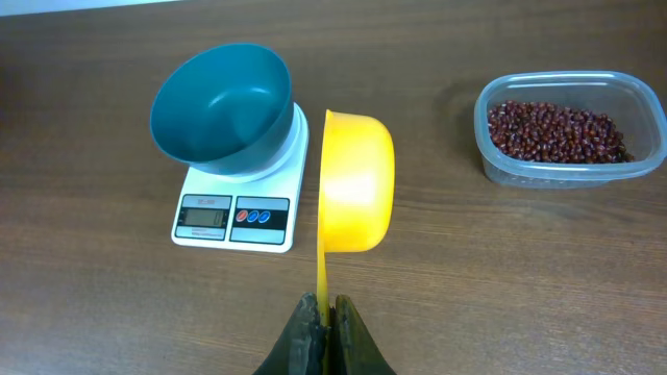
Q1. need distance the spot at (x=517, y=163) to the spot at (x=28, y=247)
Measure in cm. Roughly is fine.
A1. 62 centimeters or so.

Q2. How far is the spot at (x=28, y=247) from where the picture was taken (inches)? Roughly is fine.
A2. It's about 18 inches away.

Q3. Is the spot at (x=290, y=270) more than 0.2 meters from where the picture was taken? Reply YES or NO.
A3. YES.

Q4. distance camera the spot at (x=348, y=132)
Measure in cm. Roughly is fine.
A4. Maybe 13 centimeters.

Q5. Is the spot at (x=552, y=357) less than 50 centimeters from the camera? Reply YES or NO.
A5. YES.

